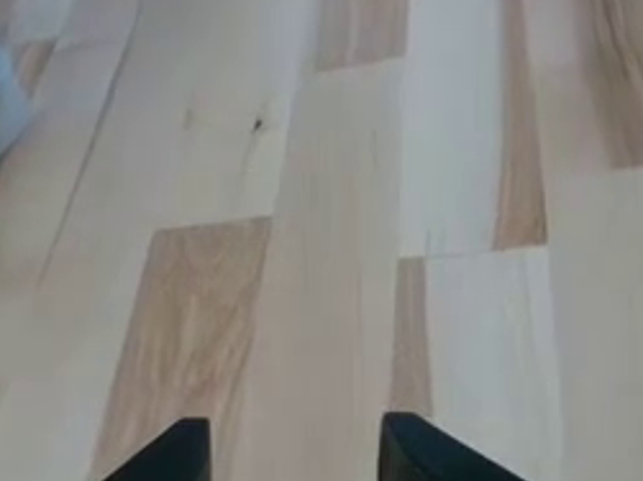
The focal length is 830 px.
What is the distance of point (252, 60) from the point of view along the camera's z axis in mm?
355

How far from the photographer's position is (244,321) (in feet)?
0.863

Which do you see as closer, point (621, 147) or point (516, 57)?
point (621, 147)

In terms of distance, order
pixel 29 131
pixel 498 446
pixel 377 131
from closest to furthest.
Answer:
1. pixel 498 446
2. pixel 377 131
3. pixel 29 131

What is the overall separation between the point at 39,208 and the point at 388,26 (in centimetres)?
15.8

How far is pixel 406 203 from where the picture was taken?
277 millimetres

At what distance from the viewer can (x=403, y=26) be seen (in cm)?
34.1

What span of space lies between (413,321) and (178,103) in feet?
0.522

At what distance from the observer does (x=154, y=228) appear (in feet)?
0.997

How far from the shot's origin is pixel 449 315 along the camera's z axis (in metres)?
0.243

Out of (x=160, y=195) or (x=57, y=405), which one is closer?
(x=57, y=405)

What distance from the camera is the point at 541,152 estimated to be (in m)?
0.276

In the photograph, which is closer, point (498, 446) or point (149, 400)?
point (498, 446)

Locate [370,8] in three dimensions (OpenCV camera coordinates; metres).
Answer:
(0.019, -0.095, 0.355)

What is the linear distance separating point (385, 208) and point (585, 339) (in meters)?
0.079

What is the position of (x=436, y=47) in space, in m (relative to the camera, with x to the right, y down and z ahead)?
(0.042, -0.072, 0.326)

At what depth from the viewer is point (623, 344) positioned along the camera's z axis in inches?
8.80

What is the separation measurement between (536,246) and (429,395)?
0.187ft

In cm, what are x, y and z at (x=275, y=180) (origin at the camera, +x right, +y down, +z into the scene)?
(-1.7, -2.1, 30.2)

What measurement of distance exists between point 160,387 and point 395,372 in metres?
0.074

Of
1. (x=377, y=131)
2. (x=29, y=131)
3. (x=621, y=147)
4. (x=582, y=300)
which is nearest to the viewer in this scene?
(x=582, y=300)

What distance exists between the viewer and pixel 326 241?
0.275m

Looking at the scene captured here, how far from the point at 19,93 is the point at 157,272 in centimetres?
13.1
